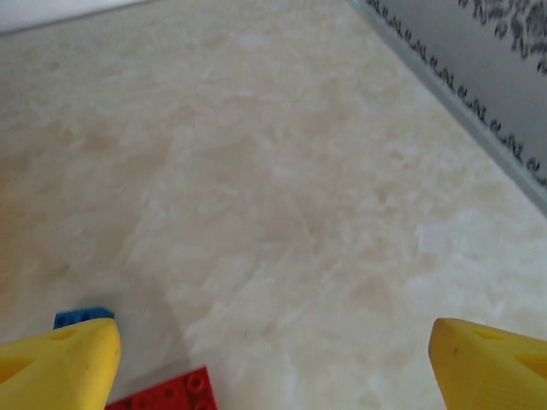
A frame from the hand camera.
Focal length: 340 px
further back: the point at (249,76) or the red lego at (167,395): The point at (249,76).
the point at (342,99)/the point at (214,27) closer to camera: The point at (342,99).
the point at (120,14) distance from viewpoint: 17.0 inches.
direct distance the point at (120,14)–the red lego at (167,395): 17.8 inches.
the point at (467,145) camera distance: 12.5 inches.
